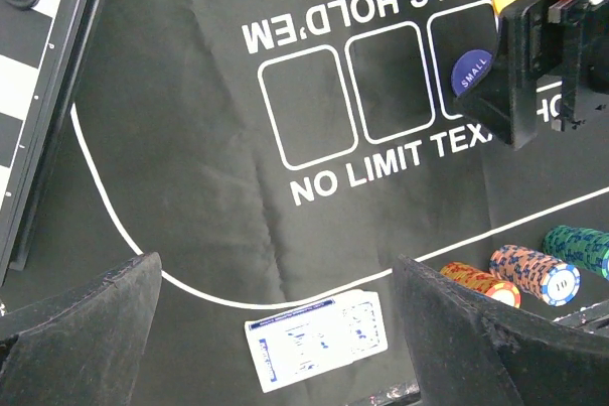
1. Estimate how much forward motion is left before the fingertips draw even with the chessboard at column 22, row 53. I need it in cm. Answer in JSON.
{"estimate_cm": 16.7}
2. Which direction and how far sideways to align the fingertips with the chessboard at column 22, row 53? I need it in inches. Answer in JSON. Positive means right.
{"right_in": -6.7}
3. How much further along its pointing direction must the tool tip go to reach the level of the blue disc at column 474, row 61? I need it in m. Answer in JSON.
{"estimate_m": 0.256}
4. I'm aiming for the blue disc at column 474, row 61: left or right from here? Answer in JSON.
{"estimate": "right"}
